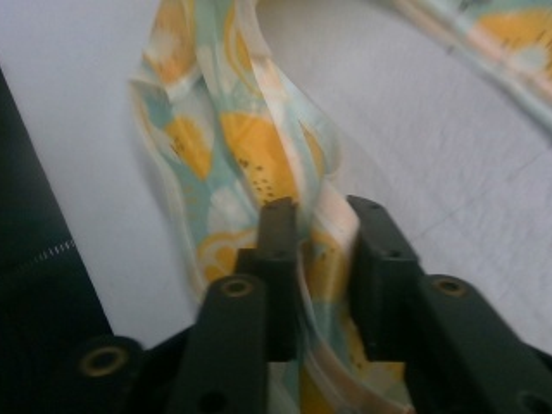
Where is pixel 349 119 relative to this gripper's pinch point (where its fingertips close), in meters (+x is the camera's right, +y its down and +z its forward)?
(0.015, -0.039, 0.025)

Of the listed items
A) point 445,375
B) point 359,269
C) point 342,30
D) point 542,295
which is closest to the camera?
point 445,375

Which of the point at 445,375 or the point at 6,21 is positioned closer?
the point at 445,375

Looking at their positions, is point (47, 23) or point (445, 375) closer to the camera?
point (445, 375)

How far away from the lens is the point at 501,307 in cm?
11.0

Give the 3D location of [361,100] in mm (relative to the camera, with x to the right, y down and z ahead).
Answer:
(32, -40, 140)

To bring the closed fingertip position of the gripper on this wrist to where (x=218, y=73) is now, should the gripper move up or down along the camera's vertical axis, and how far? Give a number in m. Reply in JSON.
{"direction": "up", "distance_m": 0.048}

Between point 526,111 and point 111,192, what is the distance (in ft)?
0.50

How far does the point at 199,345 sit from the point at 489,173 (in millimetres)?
112

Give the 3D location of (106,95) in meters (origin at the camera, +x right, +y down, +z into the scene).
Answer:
(-0.070, -0.046, 0.155)

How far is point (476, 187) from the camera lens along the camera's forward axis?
0.404 ft

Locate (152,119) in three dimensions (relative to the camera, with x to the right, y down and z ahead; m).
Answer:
(-0.043, -0.031, 0.133)

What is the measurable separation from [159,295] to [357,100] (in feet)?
0.33

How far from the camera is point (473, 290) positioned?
0.07 metres

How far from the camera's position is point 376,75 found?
5.62 inches

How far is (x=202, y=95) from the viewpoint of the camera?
0.13 metres

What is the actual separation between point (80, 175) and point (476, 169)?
0.14 m

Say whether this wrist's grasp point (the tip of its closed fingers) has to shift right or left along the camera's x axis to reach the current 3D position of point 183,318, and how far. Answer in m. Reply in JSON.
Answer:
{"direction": "left", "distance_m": 0.041}

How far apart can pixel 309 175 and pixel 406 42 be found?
86 mm

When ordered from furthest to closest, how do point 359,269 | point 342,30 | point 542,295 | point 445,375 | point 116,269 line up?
point 342,30, point 116,269, point 542,295, point 359,269, point 445,375

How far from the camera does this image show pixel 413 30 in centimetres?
14.7

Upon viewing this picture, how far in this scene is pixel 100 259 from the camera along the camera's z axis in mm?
132

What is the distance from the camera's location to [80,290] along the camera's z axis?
134 mm

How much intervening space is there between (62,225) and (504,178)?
0.514 feet

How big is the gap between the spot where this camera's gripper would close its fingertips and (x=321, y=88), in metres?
0.06

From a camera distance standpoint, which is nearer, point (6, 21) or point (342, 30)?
point (342, 30)

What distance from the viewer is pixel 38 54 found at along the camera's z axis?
0.550 feet
